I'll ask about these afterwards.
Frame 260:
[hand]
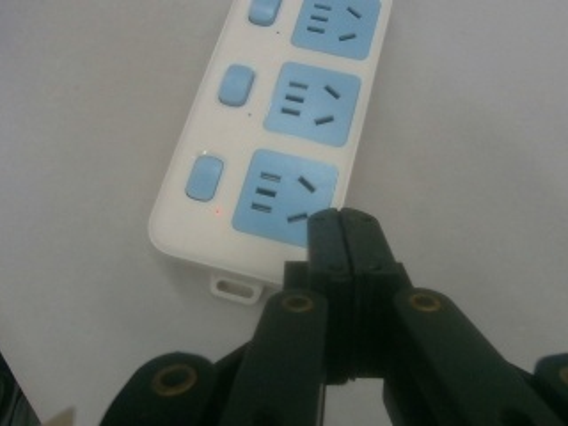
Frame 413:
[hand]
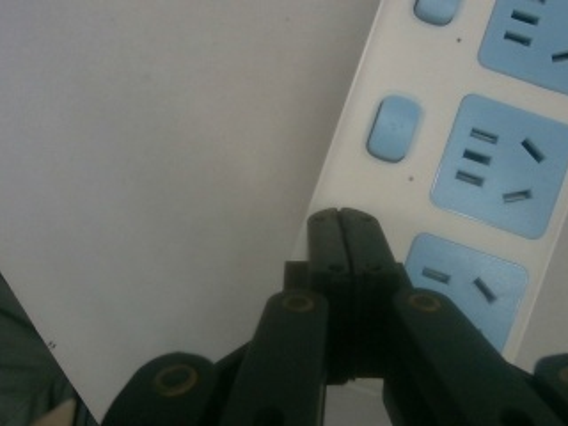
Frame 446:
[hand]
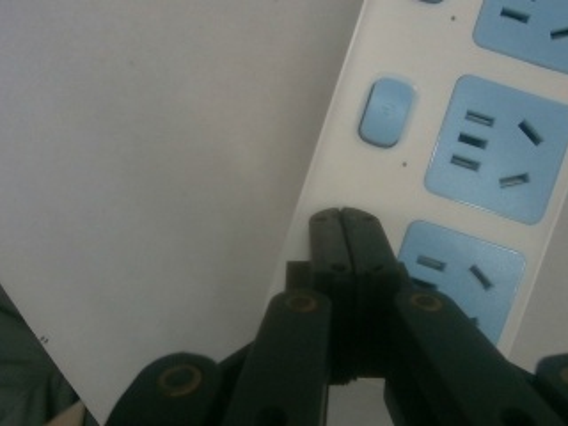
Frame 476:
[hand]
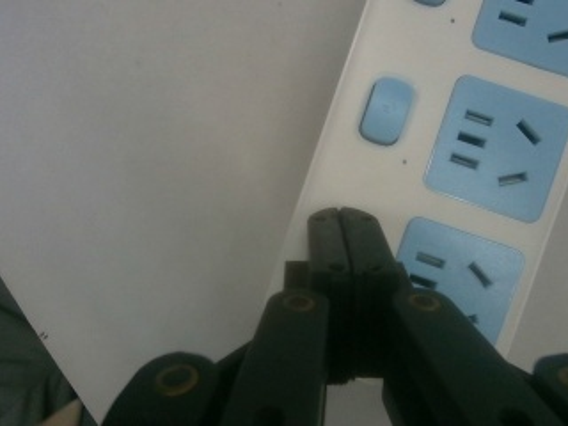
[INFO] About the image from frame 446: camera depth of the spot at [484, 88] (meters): 0.102
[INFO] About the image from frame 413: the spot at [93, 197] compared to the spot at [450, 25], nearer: spot at [450, 25]
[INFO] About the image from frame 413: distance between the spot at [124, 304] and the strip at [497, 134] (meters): 0.138
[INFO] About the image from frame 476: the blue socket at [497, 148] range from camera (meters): 0.104
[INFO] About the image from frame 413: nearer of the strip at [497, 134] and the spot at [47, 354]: strip at [497, 134]
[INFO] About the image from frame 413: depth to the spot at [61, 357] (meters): 0.148
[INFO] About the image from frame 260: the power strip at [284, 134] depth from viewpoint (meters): 0.154
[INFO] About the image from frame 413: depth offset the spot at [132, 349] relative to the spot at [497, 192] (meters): 0.040
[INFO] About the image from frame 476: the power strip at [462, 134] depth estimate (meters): 0.105
